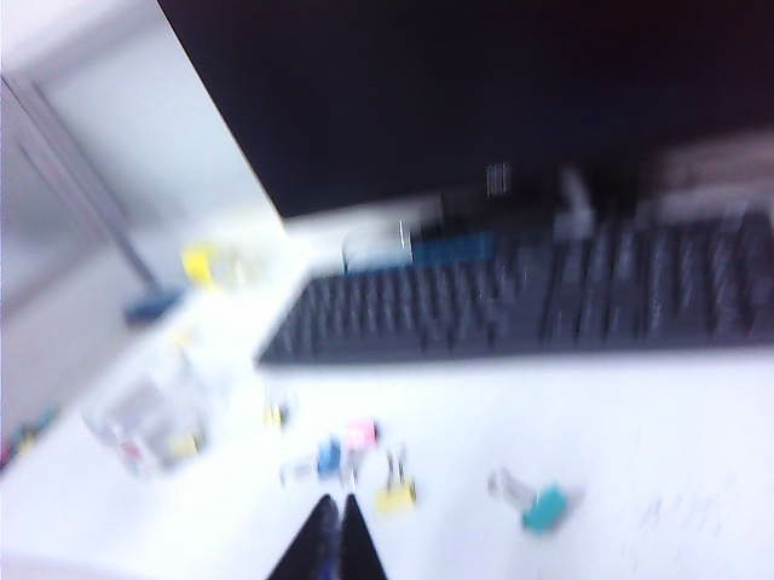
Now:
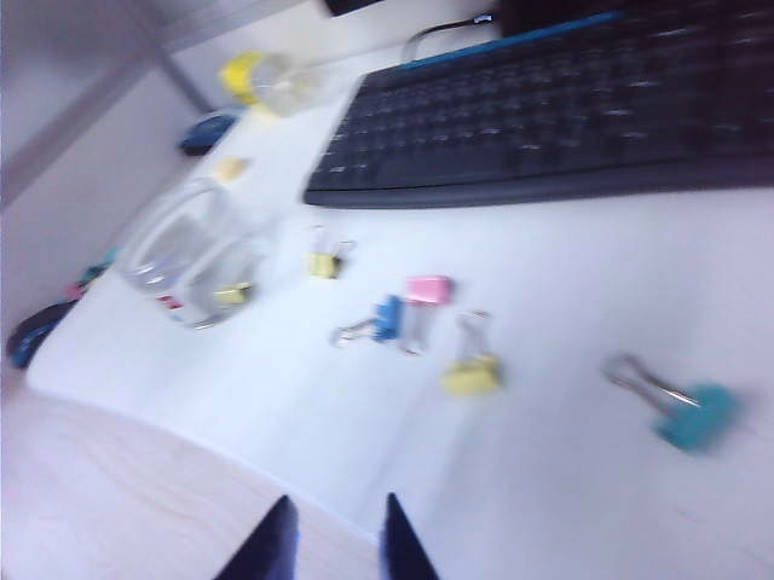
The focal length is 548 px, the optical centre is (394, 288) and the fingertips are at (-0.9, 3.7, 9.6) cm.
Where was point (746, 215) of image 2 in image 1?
[572, 377]
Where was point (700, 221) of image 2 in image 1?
[545, 381]
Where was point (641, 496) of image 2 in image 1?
[512, 569]
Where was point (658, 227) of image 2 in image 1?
[519, 385]
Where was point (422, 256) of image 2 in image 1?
[355, 407]
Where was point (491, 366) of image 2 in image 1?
[408, 490]
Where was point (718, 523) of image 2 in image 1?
out of view
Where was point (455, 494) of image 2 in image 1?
out of view
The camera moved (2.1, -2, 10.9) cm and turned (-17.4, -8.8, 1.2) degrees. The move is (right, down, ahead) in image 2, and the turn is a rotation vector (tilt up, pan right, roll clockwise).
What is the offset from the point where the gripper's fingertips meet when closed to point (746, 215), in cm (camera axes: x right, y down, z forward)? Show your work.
In image 1: (572, 377)
Lens distortion: small
Without the rotation = (572, 377) rotated by (17.4, 8.8, -1.2) degrees = (671, 204)
Parallax in x = 671 - 746 = -75 px
Pixels from centre = 671 - 394 = 277 px
Depth = (focal length · move right - pixels from centre · move ahead) / parallax = (548 · 2.1 - 277 · 10.9) / (-75) = (1150.8 - 3019.3) / (-75) = -1868.5 / (-75) = 24.9 cm
Right of the camera = (x - centre x) · depth / focal length = (746 - 394) · 24.9 / 548 = 16.0 cm
Down from the camera = (y - centre y) · depth / focal length = (215 - 288) · 24.9 / 548 = -3.3 cm
From the fingertips = (right, down, depth) - fingertips = (16.0, -3.3, 24.9) - (-0.9, 3.7, 9.6) = (16.9, -7.0, 15.3) cm
Is that point where the fingertips would close? no
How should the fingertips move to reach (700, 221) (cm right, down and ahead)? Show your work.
In image 1: (545, 381)
Lens distortion: small
Without the rotation = (545, 381) rotated by (17.4, 8.8, -1.2) degrees = (640, 209)
Parallax in x = 640 - 700 = -60 px
Pixels from centre = 640 - 394 = 246 px
Depth = (focal length · move right - pixels from centre · move ahead) / parallax = (548 · 2.1 - 246 · 10.9) / (-60) = (1150.8 - 2681.4) / (-60) = -1530.6 / (-60) = 25.5 cm
Right of the camera = (x - centre x) · depth / focal length = (700 - 394) · 25.5 / 548 = 14.2 cm
Down from the camera = (y - centre y) · depth / focal length = (221 - 288) · 25.5 / 548 = -3.1 cm
From the fingertips = (right, down, depth) - fingertips = (14.2, -3.1, 25.5) - (-0.9, 3.7, 9.6) = (15.1, -6.8, 15.9) cm
Is that point where the fingertips would close? no
